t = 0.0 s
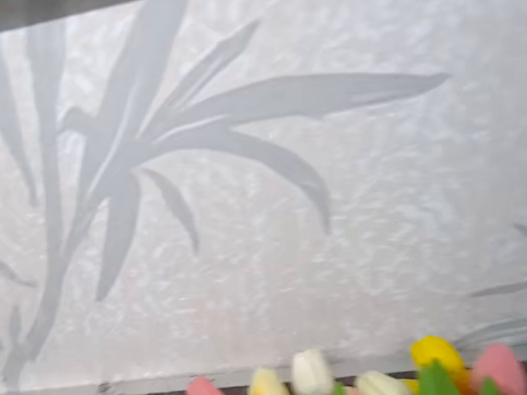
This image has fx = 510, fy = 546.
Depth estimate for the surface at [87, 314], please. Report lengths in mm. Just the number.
512
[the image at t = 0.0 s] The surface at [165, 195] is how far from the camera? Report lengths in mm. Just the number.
478
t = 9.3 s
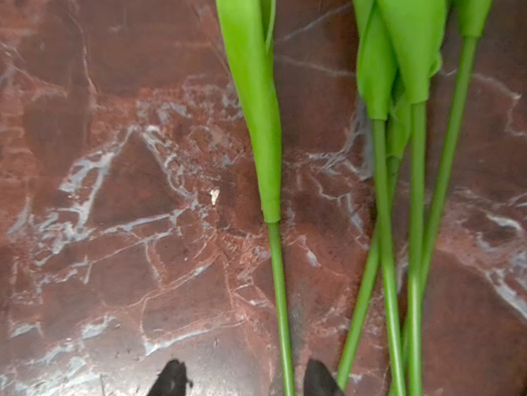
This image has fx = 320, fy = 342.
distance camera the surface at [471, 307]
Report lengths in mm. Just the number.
155
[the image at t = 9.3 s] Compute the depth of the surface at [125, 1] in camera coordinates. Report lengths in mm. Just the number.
142
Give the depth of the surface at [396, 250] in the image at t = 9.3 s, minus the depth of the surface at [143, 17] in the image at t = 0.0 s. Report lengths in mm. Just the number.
-268
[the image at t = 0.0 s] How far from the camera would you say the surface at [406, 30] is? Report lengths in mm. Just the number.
454
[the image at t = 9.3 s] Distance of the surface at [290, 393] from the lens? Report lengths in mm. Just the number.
153
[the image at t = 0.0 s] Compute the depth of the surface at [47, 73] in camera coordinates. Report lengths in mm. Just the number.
425
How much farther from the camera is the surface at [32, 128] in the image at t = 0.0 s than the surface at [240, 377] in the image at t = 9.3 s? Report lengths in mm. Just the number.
283
